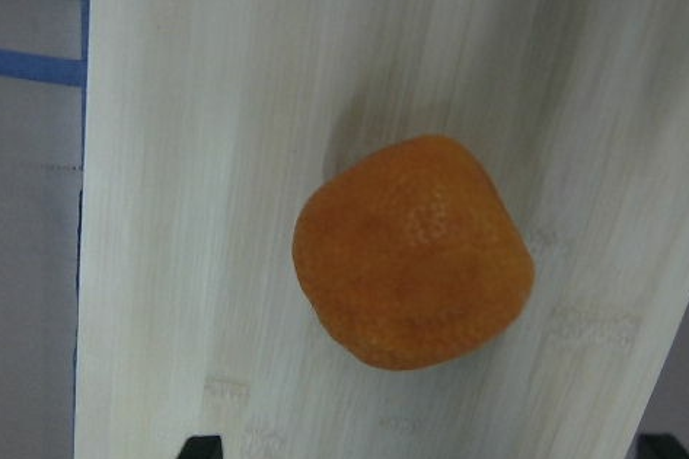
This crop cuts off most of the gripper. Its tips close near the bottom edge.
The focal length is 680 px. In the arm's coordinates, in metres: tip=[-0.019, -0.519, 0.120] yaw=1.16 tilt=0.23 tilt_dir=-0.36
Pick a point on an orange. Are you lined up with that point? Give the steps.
Orange: at (414, 263)
Going straight down, the gripper lands at: (411, 356)
Gap right in the picture ≈ 0.001 m
Gap up in the picture ≈ 0.030 m
Picture right, in the arm's axes = (cos(yaw), sin(yaw)) = (cos(1.16), sin(1.16)) = (0.399, 0.917)
Picture up, in the arm's axes = (-sin(yaw), cos(yaw)) = (-0.917, 0.399)
Move = gap right × picture right + gap up × picture up = 0.001 × (0.399, 0.917) + 0.030 × (-0.917, 0.399) = (-0.027, 0.013) m
New position = tip + move = (-0.019, -0.519) + (-0.027, 0.013) = (-0.046, -0.506) m
Distance to move = √((-0.027)² + 0.013²) = 0.030 m
Lined up (within 0.02 m)? 0.030 ≥ 0.02, so no
